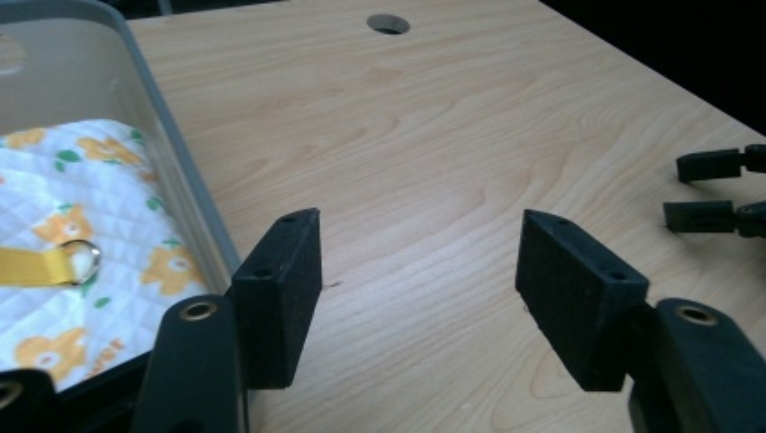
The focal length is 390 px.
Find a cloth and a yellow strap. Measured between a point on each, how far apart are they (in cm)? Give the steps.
Cloth: pixel (100, 224), depth ≈ 19.6 cm
Yellow strap: pixel (35, 267), depth ≈ 18.1 cm
Offset across the image ≈ 2.8 cm
Depth offset = 19.6 - 18.1 = 1.5 cm
Distance = √(offset across the image² + depth offset²) = √(2.8² + 1.5²) = 3.2 cm
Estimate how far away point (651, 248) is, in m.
0.28
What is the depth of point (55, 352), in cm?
16.6
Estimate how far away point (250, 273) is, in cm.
7.2
